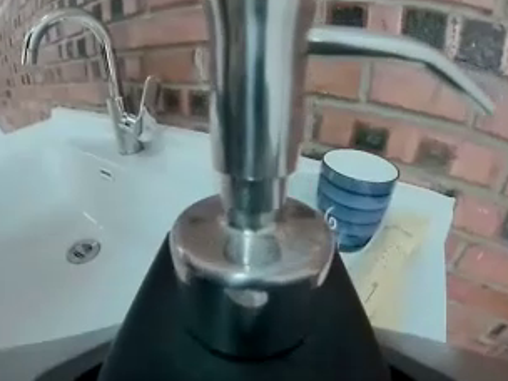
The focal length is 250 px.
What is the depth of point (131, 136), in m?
0.424
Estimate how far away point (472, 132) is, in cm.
22.3
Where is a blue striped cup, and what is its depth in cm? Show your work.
Position in the image: (346, 186)
Opposite edges: (318, 189), (384, 211)
Apparent size = sqrt((384 - 318)^2 + (211 - 189)^2) = 70 px
Real size ≈ 7.1 cm
Distance from the camera = focal length * real size / apparent size = 250 * 7.1 / 70 = 25.4 cm
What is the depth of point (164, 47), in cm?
38.6
